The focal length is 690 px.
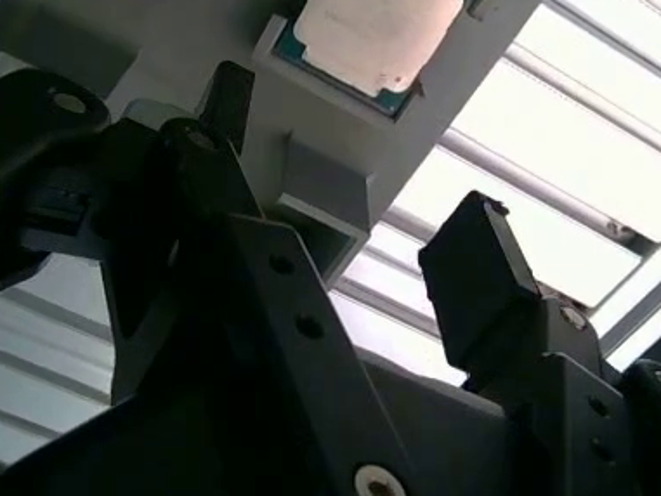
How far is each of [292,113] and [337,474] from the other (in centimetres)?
19.2

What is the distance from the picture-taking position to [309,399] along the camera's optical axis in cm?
6.9

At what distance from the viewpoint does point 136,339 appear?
4.03 inches

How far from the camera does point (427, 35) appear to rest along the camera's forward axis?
212mm

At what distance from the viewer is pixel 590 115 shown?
25.0 centimetres

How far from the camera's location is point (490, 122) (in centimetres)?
25.2

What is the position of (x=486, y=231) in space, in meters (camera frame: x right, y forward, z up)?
(0.031, 0.139, 0.003)

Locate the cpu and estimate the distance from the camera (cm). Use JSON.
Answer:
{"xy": [375, 11], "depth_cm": 20.7}

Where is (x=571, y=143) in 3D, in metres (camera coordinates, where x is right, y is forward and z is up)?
(0.090, 0.257, 0.039)

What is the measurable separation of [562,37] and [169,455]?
21.3 cm

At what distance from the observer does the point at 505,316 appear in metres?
0.125

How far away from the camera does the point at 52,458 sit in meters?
0.063

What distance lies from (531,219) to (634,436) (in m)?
0.178

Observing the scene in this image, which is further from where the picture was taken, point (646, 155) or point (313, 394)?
point (646, 155)

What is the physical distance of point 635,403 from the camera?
109 mm

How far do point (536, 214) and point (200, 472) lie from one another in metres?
0.230

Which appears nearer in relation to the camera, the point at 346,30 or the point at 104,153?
the point at 104,153

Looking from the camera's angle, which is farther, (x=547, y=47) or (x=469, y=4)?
(x=547, y=47)
